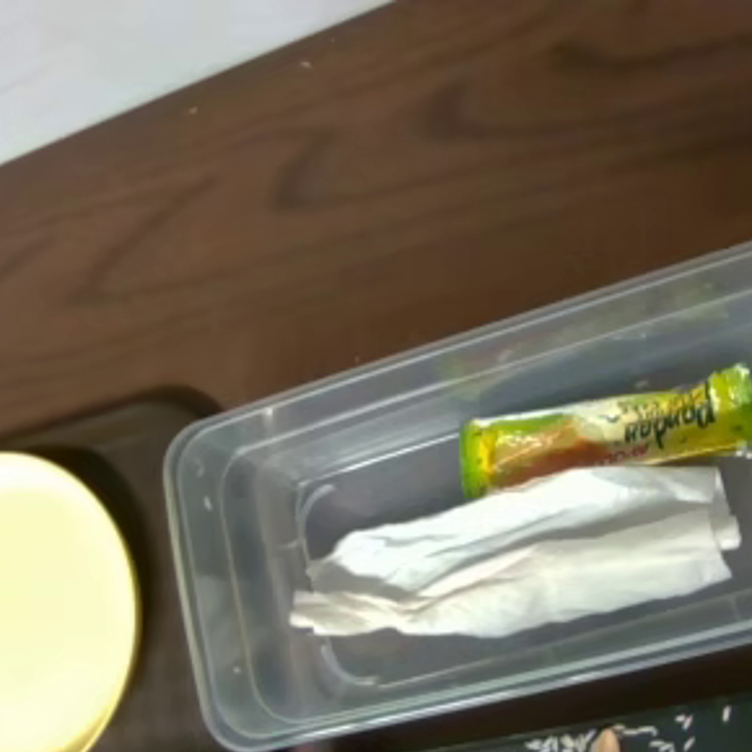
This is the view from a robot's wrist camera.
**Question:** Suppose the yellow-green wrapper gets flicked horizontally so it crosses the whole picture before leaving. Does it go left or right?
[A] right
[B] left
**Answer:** B

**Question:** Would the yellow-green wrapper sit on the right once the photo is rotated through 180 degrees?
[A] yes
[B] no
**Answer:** B

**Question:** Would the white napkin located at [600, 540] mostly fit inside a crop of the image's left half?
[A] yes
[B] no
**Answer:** B

